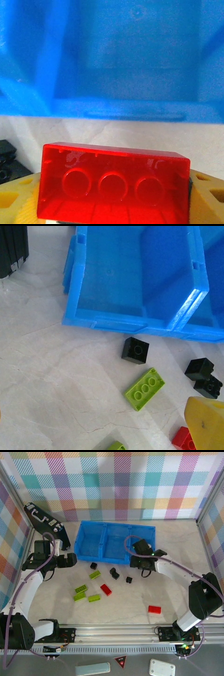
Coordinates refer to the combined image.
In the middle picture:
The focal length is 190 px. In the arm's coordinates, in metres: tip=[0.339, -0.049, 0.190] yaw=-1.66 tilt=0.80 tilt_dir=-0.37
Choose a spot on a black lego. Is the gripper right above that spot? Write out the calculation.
Black lego: pixel (134, 351)
Spot straight below the gripper: (55, 400)
Offset right in the image ≈ 0.109 m
Offset up in the image ≈ 0.068 m
Image right, in the arm's axes = (cos(yaw), sin(yaw)) = (cos(-1.66), sin(-1.66)) = (-0.089, -0.996)
Image up, in the arm's axes = (-sin(yaw), cos(yaw)) = (0.996, -0.089)
Move = offset right × image right + offset up × image up = 0.109 × (-0.089, -0.996) + 0.068 × (0.996, -0.089) = (0.058, -0.115) m
New position = tip + move = (0.339, -0.049) + (0.058, -0.115) = (0.397, -0.164) m
Length of the move = √(0.058² + (-0.115)²) = 0.129 m
Lined up (within 0.02 m)? 0.129 ≥ 0.02, so no
